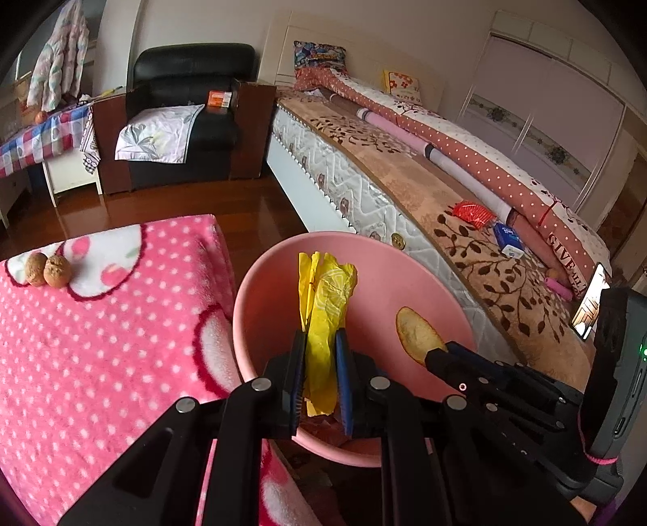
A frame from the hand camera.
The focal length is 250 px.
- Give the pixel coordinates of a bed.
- x=465, y=226
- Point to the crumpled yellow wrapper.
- x=326, y=299
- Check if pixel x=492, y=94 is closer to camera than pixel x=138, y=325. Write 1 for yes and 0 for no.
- 0
